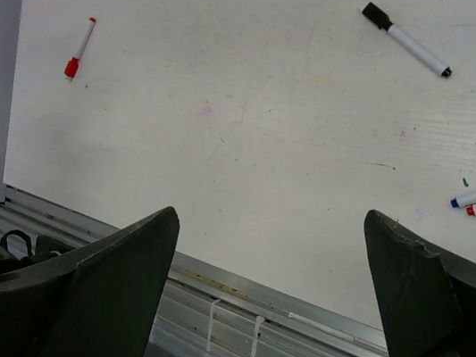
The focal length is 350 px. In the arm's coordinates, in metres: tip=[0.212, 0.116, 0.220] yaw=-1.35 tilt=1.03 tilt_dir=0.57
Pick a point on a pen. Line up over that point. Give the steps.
Pen: pixel (372, 12)
Going straight down, the gripper lands at: (388, 205)
Error right in the image ≈ -0.009 m
Error up in the image ≈ 0.183 m
Image right, in the arm's axes = (cos(yaw), sin(yaw)) = (cos(-1.35), sin(-1.35)) = (0.219, -0.976)
Image up, in the arm's axes = (-sin(yaw), cos(yaw)) = (0.976, 0.219)
Move = error right × image right + error up × image up = -0.009 × (0.219, -0.976) + 0.183 × (0.976, 0.219) = (0.177, 0.049) m
Target = tip + move = (0.212, 0.116) + (0.177, 0.049) = (0.389, 0.165) m
Distance to move = √(0.177² + 0.049²) = 0.184 m
Lined up already (within 0.02 m)? 0.184 ≥ 0.02, so no
